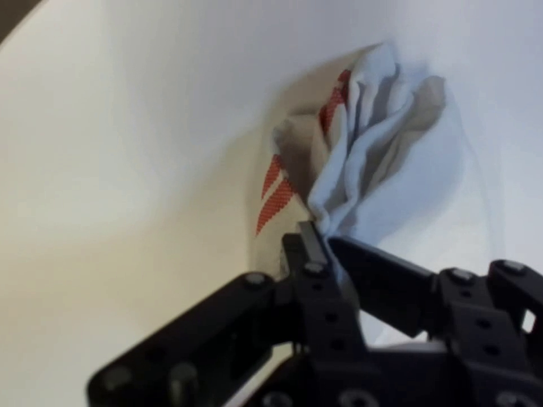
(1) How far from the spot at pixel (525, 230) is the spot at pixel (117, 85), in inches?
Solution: Approximately 9.9 in
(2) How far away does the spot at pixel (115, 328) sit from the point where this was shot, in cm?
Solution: Approximately 31.7 cm
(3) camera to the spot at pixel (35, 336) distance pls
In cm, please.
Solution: Approximately 32.6 cm
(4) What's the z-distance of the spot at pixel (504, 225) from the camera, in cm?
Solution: Approximately 26.0 cm
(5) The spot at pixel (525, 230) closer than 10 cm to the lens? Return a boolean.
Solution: False
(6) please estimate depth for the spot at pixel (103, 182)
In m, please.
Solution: Approximately 0.251 m
